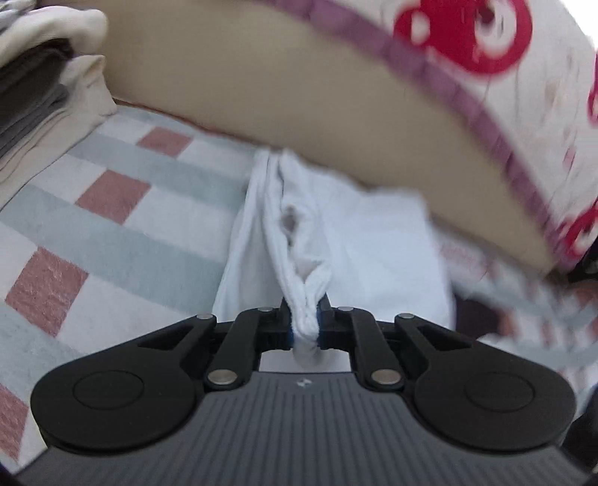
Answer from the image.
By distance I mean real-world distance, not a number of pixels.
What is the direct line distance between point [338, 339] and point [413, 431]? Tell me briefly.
Estimated: 62 mm.
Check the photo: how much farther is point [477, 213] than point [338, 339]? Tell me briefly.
Approximately 373 mm.
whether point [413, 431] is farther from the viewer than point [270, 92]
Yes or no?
no
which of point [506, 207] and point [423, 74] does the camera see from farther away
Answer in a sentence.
Point [506, 207] sits farther back.
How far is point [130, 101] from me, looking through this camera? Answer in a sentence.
The depth is 381 mm.
